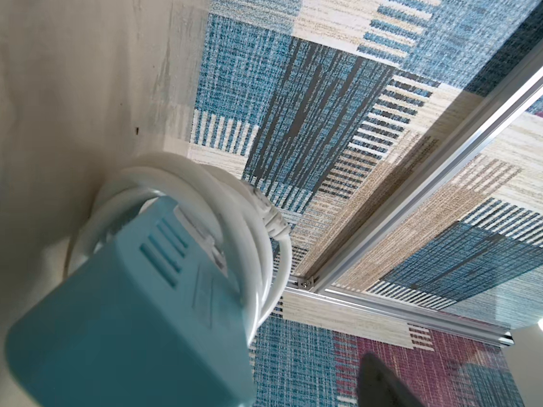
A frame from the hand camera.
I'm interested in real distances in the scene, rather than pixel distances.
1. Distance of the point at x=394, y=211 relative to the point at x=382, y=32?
0.310 meters
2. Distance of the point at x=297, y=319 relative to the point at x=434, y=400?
0.352 meters
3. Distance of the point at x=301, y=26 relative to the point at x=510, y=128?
0.305 meters
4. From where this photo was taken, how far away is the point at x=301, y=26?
0.364 meters
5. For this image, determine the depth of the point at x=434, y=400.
0.812 meters
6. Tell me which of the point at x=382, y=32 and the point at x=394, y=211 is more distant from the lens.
the point at x=394, y=211
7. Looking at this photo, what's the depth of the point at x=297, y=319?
0.811 meters
